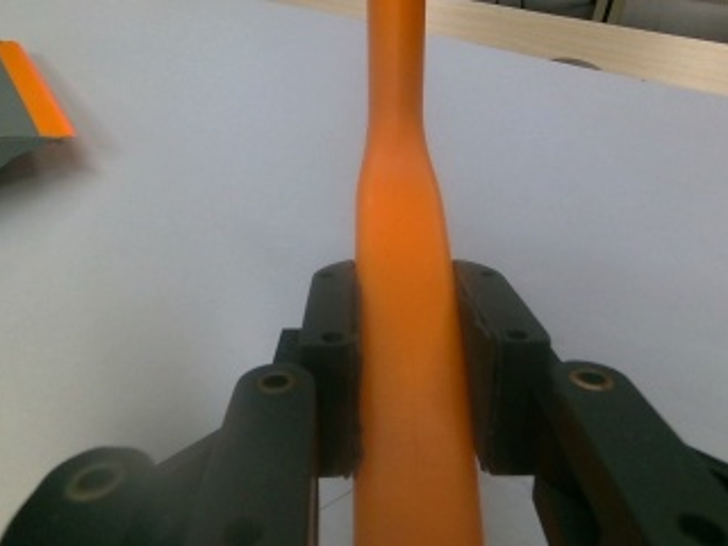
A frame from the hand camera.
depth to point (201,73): 350 millimeters
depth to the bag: Not in frame
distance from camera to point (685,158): 263 millimeters
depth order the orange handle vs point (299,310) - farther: Point (299,310)
